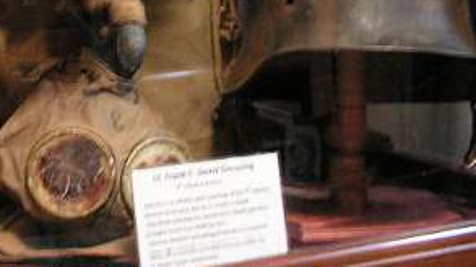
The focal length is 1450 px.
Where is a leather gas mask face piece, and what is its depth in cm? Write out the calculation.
Pixel: (82, 150)
Opposite edges: (23, 207), (138, 95)
Size in pixels = sqrt((138 - 23)**2 + (207 - 95)**2) = 161 px
True size ~ 14.0 cm
Distance from the camera = focal length * true size / size in pixels = 1450 * 14.0 / 161 = 126.1 cm
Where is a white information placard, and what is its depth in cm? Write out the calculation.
Pixel: (208, 214)
Opposite edges: (135, 227), (281, 199)
Size in pixels = sqrt((281 - 135)**2 + (227 - 199)**2) = 149 px
True size ~ 12.5 cm
Distance from the camera = focal length * true size / size in pixels = 1450 * 12.5 / 149 = 121.6 cm
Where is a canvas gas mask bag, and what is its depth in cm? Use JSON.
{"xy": [112, 122], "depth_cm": 127.3}
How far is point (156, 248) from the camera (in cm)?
119.4
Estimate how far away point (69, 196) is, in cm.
123.3
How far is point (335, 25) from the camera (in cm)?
131.2
